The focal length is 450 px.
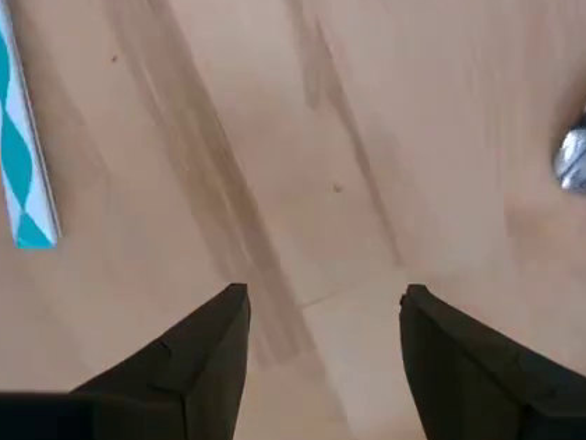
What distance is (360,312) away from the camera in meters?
0.194

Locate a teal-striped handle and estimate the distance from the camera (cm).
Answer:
[9, 122], 15.6 cm

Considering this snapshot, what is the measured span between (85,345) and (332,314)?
4.13 inches

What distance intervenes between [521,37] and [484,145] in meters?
0.042

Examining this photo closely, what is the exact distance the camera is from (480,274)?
0.639ft

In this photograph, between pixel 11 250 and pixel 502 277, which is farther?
pixel 502 277

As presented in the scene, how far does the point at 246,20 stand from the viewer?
0.162 metres

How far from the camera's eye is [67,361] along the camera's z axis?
0.613 ft

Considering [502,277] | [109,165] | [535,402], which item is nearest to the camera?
[535,402]

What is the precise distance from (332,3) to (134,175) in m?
0.097

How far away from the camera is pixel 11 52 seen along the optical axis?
0.499 ft

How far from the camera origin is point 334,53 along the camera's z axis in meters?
0.167

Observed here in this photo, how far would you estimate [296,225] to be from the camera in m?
0.182

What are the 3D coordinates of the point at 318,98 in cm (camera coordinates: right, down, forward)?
(1.0, -4.6, 17.1)

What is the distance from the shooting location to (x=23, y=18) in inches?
6.09

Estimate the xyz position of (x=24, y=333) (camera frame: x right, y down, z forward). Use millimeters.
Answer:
(-111, 47, 182)

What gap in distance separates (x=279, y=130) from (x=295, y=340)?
0.291 feet
